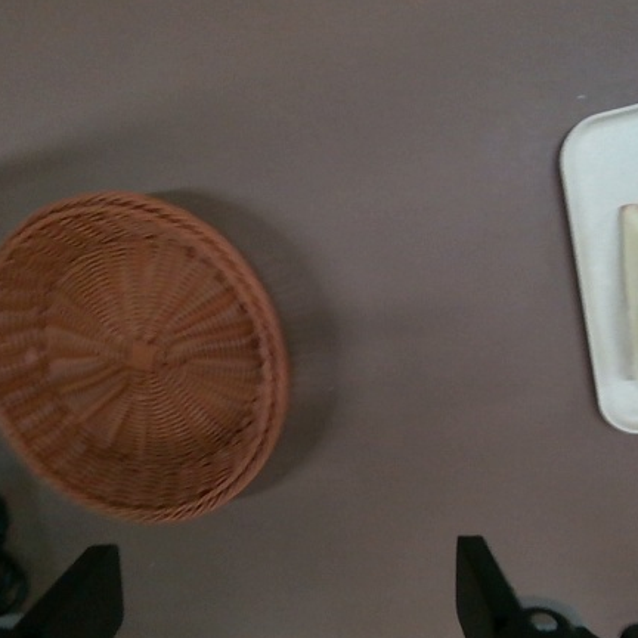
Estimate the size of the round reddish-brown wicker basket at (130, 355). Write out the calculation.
Actual size ≈ 28.6 cm
Edges: (11, 235), (252, 476)
Size in the image = √((252 - 11)² + (476 - 235)²) = 341 px
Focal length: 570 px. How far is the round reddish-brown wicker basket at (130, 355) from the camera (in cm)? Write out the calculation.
Distance = focal length · actual size / size in the image = 570 · 28.6 / 341 = 47.8 cm
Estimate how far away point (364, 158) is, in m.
0.480
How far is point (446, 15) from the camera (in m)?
0.448
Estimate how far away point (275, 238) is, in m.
0.504
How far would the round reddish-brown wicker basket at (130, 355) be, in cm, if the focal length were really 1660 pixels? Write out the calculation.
Distance = focal length · actual size / size in the image = 1660 · 28.6 / 341 = 139.2 cm
